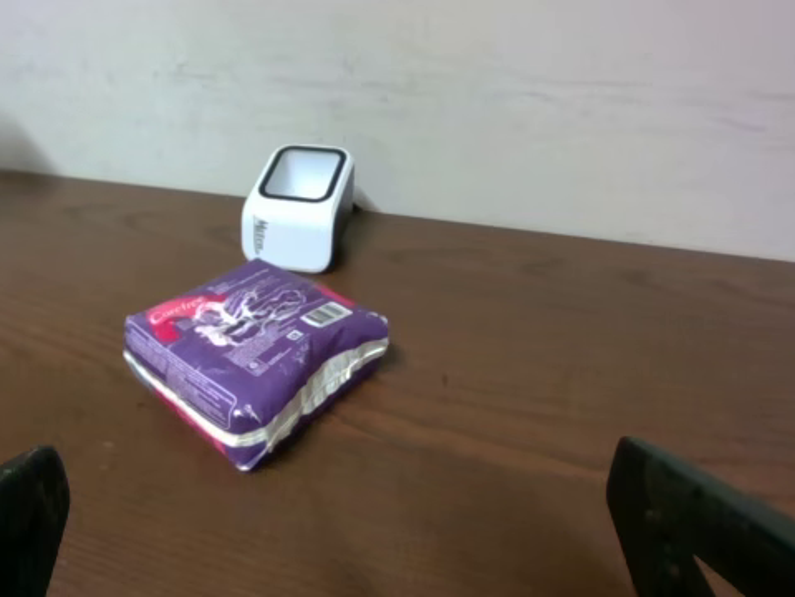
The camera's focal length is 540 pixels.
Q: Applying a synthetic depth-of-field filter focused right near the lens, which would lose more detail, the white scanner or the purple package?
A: the white scanner
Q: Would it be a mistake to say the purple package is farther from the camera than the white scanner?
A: yes
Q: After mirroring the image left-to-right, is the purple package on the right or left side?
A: right
